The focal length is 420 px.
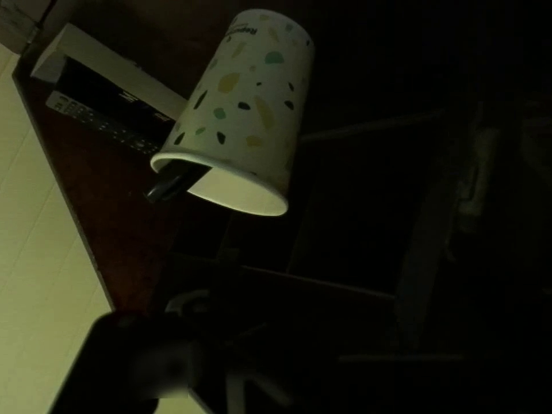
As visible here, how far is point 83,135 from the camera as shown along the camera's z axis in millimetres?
497

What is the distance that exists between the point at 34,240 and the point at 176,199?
1.548ft

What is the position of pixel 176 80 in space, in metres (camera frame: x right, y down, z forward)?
(-0.092, -0.117, 0.392)

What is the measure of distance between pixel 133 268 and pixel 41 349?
50.0 cm

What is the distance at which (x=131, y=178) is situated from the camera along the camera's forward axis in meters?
0.530

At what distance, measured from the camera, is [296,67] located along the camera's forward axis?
26.1 cm

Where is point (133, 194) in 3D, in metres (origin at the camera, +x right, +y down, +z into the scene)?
(-0.179, -0.015, 0.530)

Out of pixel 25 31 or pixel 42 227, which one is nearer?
pixel 25 31

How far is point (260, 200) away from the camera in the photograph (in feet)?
0.931

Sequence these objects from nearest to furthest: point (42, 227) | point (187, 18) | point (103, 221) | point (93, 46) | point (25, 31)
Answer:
point (187, 18)
point (93, 46)
point (25, 31)
point (103, 221)
point (42, 227)

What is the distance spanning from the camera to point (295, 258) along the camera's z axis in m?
0.374

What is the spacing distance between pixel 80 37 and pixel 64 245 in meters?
0.647

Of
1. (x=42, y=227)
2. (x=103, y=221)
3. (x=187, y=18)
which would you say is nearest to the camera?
(x=187, y=18)

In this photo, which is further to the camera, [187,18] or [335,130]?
[335,130]

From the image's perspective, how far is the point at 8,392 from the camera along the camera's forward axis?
0.826 meters

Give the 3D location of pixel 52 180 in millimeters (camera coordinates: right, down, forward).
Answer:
(-467, -55, 883)

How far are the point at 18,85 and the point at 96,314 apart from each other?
0.613 m

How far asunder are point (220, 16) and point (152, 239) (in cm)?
33.3

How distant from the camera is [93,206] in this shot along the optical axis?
50.1 cm

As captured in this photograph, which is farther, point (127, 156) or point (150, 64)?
point (127, 156)

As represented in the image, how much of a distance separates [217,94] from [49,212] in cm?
77.6

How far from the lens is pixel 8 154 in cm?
83.4

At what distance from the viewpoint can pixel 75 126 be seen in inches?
19.33
